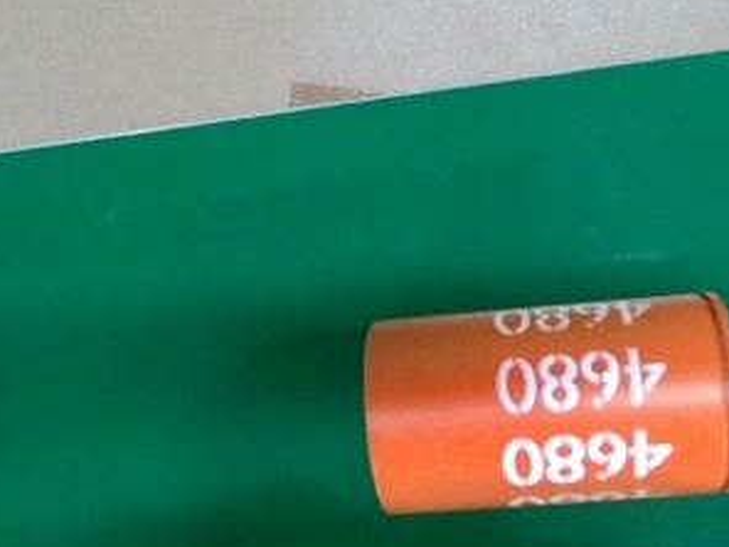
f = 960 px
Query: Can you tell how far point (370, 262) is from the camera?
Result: It's 23.7 centimetres away.
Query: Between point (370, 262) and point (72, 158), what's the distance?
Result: Straight line: 7.9 centimetres.
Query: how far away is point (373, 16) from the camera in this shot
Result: It's roughly 29.8 centimetres from the lens.
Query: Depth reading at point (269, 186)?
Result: Looks like 23.7 centimetres.
